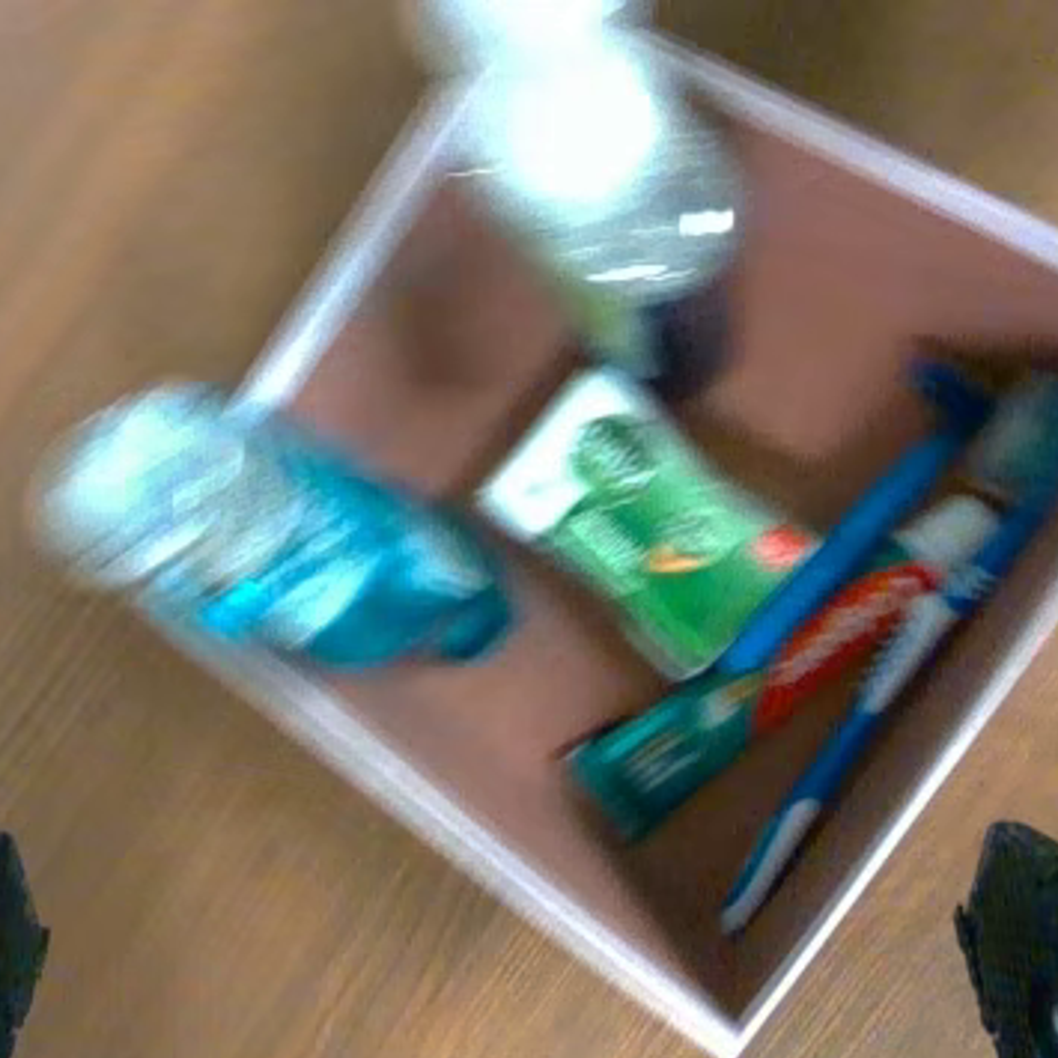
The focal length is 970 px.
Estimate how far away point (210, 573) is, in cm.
18.3
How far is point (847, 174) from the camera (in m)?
0.238
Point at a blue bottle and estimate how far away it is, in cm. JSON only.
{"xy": [213, 517], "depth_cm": 17.0}
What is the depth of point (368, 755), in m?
0.241
